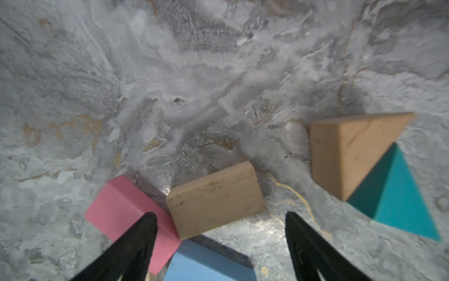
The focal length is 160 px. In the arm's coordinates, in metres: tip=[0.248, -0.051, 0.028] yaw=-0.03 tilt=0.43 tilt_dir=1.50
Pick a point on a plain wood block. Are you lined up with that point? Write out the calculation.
Plain wood block: pixel (213, 199)
Spot straight below the gripper: (221, 216)
Error right in the image ≈ -0.004 m
Error up in the image ≈ 0.011 m
Image right, in the arm's axes = (cos(yaw), sin(yaw)) = (cos(-0.03), sin(-0.03)) = (1.000, -0.030)
Image up, in the arm's axes = (-sin(yaw), cos(yaw)) = (0.030, 1.000)
Move = error right × image right + error up × image up = -0.004 × (1.000, -0.030) + 0.011 × (0.030, 1.000) = (-0.004, 0.011) m
New position = tip + move = (0.248, -0.051) + (-0.004, 0.011) = (0.244, -0.040) m
Length of the move = √((-0.004)² + 0.011²) = 0.012 m
Lined up (within 0.02 m)? 0.012 < 0.02, so yes
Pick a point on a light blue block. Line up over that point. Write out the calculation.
Light blue block: pixel (206, 262)
Spot straight below the gripper: (221, 216)
Error right in the image ≈ -0.010 m
Error up in the image ≈ -0.031 m
Image right, in the arm's axes = (cos(yaw), sin(yaw)) = (cos(-0.03), sin(-0.03)) = (1.000, -0.030)
Image up, in the arm's axes = (-sin(yaw), cos(yaw)) = (0.030, 1.000)
Move = error right × image right + error up × image up = -0.010 × (1.000, -0.030) + (-0.031) × (0.030, 1.000) = (-0.011, -0.031) m
New position = tip + move = (0.248, -0.051) + (-0.011, -0.031) = (0.237, -0.082) m
Length of the move = √((-0.011)² + (-0.031)²) = 0.033 m
Lined up before the move (within 0.02 m)? 0.033 ≥ 0.02, so no
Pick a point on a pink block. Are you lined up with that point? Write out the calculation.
Pink block: pixel (121, 209)
Spot straight below the gripper: (221, 216)
Error right in the image ≈ -0.064 m
Error up in the image ≈ 0.005 m
Image right, in the arm's axes = (cos(yaw), sin(yaw)) = (cos(-0.03), sin(-0.03)) = (1.000, -0.030)
Image up, in the arm's axes = (-sin(yaw), cos(yaw)) = (0.030, 1.000)
Move = error right × image right + error up × image up = -0.064 × (1.000, -0.030) + 0.005 × (0.030, 1.000) = (-0.064, 0.007) m
New position = tip + move = (0.248, -0.051) + (-0.064, 0.007) = (0.184, -0.044) m
Length of the move = √((-0.064)² + 0.007²) = 0.064 m
Lined up (within 0.02 m)? 0.064 ≥ 0.02, so no
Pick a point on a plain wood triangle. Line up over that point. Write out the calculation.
Plain wood triangle: pixel (347, 150)
Spot straight below the gripper: (221, 216)
Error right in the image ≈ 0.068 m
Error up in the image ≈ 0.042 m
Image right, in the arm's axes = (cos(yaw), sin(yaw)) = (cos(-0.03), sin(-0.03)) = (1.000, -0.030)
Image up, in the arm's axes = (-sin(yaw), cos(yaw)) = (0.030, 1.000)
Move = error right × image right + error up × image up = 0.068 × (1.000, -0.030) + 0.042 × (0.030, 1.000) = (0.069, 0.040) m
New position = tip + move = (0.248, -0.051) + (0.069, 0.040) = (0.317, -0.011) m
Length of the move = √(0.069² + 0.040²) = 0.080 m
Lined up before the move (within 0.02 m)? 0.080 ≥ 0.02, so no
